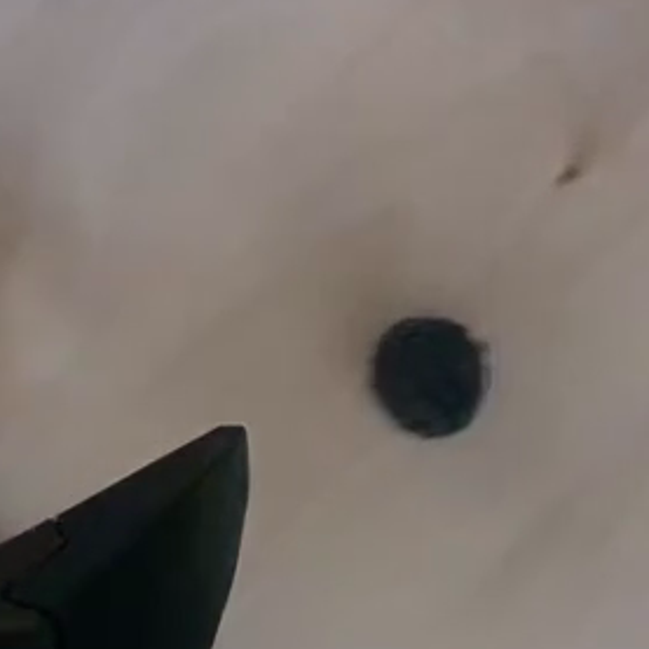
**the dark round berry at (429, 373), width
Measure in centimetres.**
About 2.3 centimetres.

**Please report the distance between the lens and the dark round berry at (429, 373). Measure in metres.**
About 0.144 metres.

